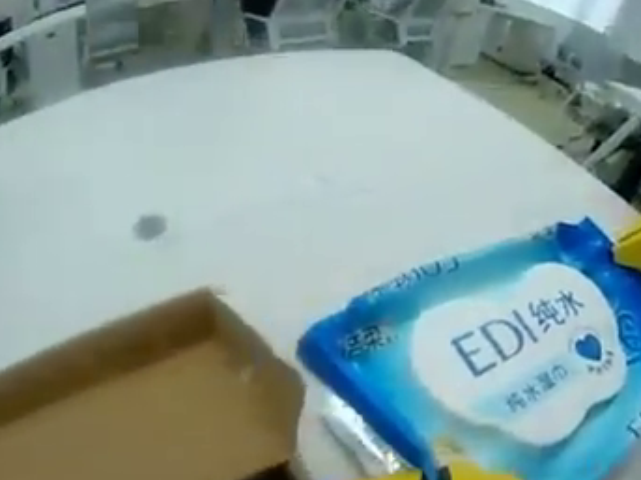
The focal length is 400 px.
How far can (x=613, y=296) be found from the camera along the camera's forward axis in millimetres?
155

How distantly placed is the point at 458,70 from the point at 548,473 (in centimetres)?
423.2

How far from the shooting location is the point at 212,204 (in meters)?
0.441

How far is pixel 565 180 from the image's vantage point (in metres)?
0.558

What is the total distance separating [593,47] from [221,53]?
153.80 inches

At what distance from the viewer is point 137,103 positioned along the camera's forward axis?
672mm

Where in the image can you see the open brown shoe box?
(86, 445)

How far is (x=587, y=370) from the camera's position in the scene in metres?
0.128

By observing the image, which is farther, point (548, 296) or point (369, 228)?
point (369, 228)

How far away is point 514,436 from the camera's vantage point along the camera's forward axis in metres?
0.110

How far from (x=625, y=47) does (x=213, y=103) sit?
15.257ft

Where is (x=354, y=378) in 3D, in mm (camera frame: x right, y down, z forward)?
(10, 44, 122)

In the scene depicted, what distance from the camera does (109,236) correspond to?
398mm

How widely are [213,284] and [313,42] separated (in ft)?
8.229

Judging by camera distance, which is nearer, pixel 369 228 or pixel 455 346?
pixel 455 346

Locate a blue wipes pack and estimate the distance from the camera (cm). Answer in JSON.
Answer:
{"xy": [507, 361], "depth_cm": 13.0}

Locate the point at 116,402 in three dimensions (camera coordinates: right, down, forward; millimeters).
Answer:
(-153, 104, 238)

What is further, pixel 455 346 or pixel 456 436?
pixel 455 346

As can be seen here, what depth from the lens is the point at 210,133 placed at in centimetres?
57.1
